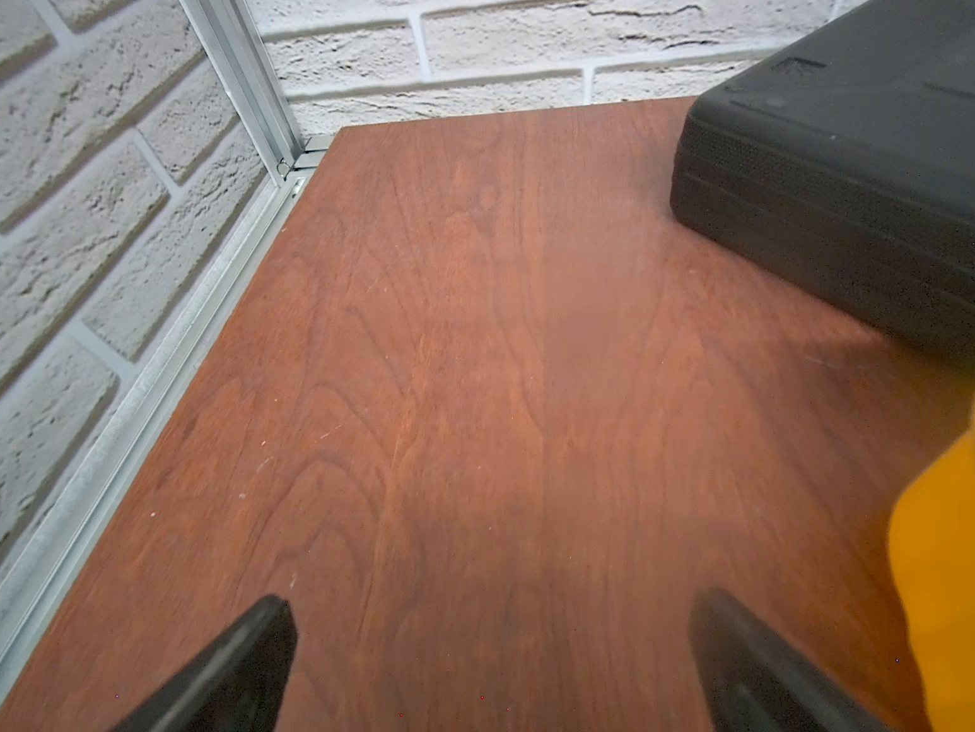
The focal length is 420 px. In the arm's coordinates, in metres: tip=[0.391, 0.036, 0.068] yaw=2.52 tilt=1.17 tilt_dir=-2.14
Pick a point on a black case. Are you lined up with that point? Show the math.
Black case: pixel (895, 162)
Spot straight below the gripper: (519, 648)
Gap right in the image ≈ 0.158 m
Gap up in the image ≈ 0.140 m
Image right, in the arm's axes = (cos(yaw), sin(yaw)) = (cos(2.52), sin(2.52)) = (-0.813, 0.582)
Image up, in the arm's axes = (-sin(yaw), cos(yaw)) = (-0.582, -0.813)
Move = gap right · image right + gap up · image up = 0.158 · (-0.813, 0.582) + 0.140 · (-0.582, -0.813) = (-0.210, -0.022) m
Goal = tip + move = (0.391, 0.036) + (-0.210, -0.022) = (0.181, 0.014) m
Length of the move = √((-0.210)² + (-0.022)²) = 0.211 m
Lined up (within 0.02 m)? 0.211 ≥ 0.02, so no
